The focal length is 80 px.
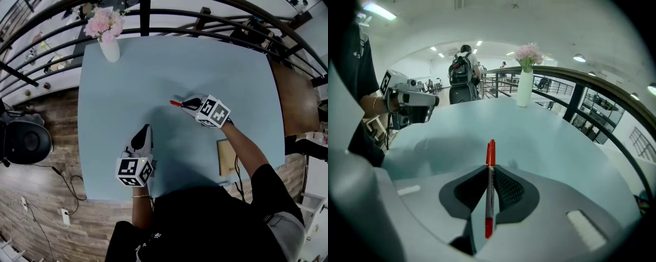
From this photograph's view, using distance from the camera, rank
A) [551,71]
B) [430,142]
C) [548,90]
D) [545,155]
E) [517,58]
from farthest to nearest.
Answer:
[548,90]
[551,71]
[517,58]
[430,142]
[545,155]

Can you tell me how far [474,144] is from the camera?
0.21 metres

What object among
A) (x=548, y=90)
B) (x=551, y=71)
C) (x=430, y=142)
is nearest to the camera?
(x=430, y=142)

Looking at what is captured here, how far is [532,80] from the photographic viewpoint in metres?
0.33

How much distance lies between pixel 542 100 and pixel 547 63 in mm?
2737

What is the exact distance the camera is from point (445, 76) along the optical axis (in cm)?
465.0

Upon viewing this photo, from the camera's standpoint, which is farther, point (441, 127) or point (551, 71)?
point (551, 71)

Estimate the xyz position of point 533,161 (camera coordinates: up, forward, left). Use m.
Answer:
(-0.080, 0.165, -0.097)

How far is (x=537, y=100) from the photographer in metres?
3.80

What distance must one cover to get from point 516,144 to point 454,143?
17.7cm

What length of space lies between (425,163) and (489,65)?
6147mm

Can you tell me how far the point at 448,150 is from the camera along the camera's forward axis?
0.632 feet

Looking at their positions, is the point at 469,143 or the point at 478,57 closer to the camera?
the point at 469,143

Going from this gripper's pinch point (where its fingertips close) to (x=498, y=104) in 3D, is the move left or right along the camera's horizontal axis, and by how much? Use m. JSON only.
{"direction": "right", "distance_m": 0.044}

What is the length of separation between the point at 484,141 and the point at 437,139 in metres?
0.15

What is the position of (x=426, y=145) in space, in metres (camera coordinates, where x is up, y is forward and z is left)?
(-0.058, 0.199, 0.208)

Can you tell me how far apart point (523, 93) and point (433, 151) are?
45.5cm

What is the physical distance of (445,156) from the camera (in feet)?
0.58

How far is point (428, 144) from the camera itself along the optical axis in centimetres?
20.4

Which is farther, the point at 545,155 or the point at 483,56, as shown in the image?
the point at 483,56

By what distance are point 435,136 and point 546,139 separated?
36.6 centimetres

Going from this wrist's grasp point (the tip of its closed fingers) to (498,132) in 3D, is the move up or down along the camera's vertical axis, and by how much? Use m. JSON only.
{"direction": "up", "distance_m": 0.037}

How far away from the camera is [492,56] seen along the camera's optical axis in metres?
4.11

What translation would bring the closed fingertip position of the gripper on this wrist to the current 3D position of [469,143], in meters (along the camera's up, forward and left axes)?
(0.009, 0.105, 0.057)

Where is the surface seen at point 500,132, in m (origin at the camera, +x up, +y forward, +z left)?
(-0.014, 0.248, -0.027)

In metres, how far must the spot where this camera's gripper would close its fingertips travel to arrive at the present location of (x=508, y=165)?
0.08

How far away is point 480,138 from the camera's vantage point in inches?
8.97
